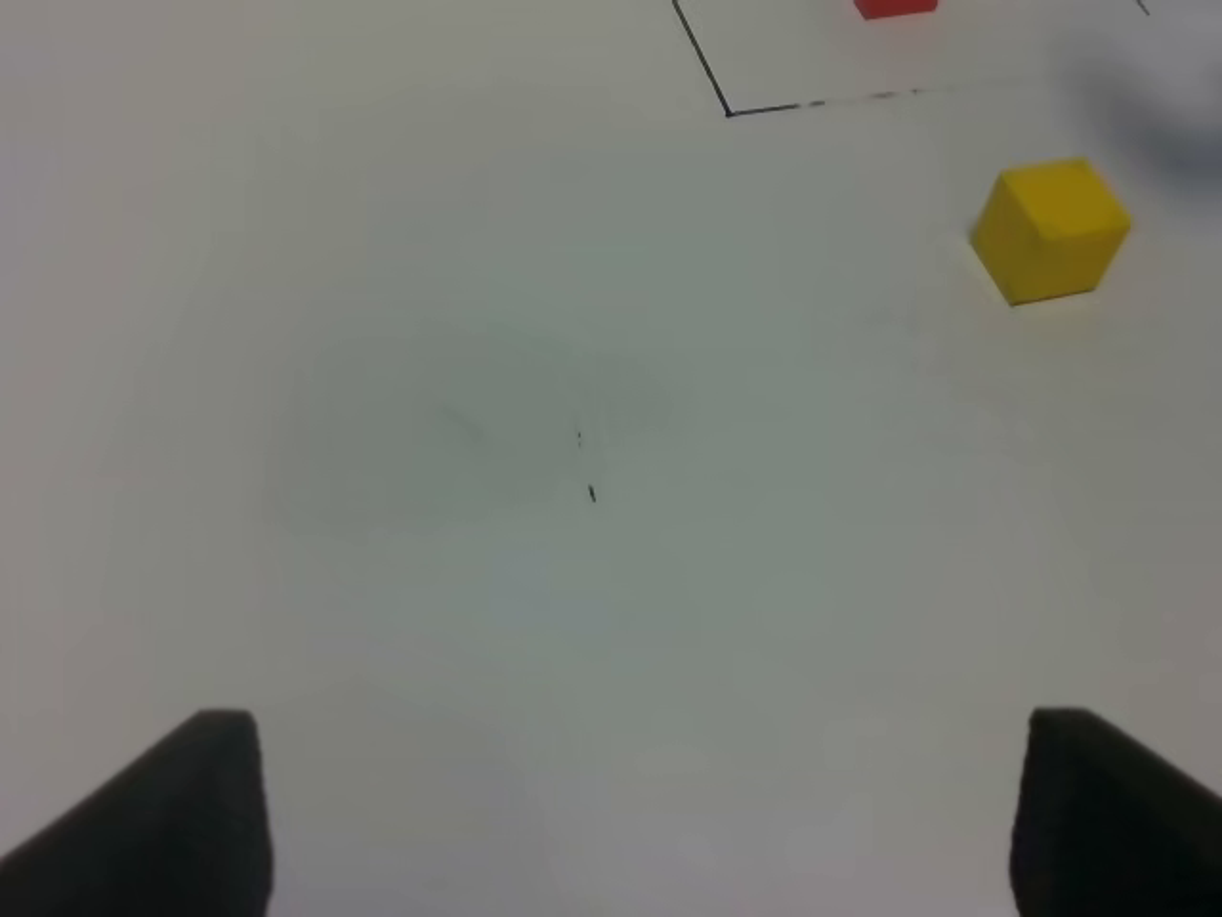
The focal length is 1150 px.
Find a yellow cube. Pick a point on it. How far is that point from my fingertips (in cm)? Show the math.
Where the fingertips would meet: at (653, 748), depth ≈ 12.4 cm
Yellow cube: at (1051, 230), depth ≈ 44.4 cm
Forward = object depth - fingertip depth = 44.4 - 12.4 = 32.0 cm
Right of the fingertips ≈ 16.0 cm
Down from the fingertips ≈ -12.0 cm
Total distance = sqrt(forward^2 + right^2 + down^2) = sqrt(32.0^2 + 16.0^2 + (-12.0)^2) = 37.7 cm
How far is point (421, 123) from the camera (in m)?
0.516
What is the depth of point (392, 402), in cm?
42.7
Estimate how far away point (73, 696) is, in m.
0.356
